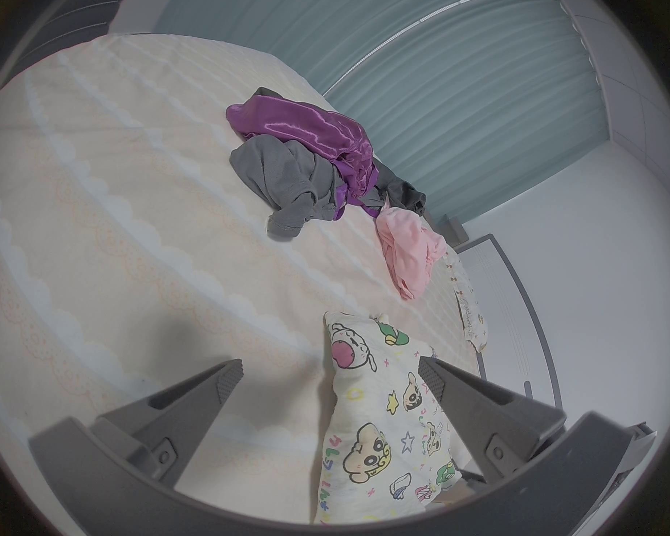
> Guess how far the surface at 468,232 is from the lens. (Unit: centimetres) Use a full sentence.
The surface at 468,232 appears at a camera distance of 153.1 centimetres.
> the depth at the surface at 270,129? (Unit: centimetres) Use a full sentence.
From the lens, the surface at 270,129 is about 18.7 centimetres away.
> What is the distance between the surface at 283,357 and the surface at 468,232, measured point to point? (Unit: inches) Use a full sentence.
From the surface at 283,357 to the surface at 468,232 it is 76.5 inches.
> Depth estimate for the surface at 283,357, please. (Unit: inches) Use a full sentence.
From where the picture was taken, the surface at 283,357 is about 5.3 inches away.
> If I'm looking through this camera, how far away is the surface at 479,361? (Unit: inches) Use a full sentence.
Seen from the camera, the surface at 479,361 lies at a depth of 37.5 inches.
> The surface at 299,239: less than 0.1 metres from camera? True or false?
False.
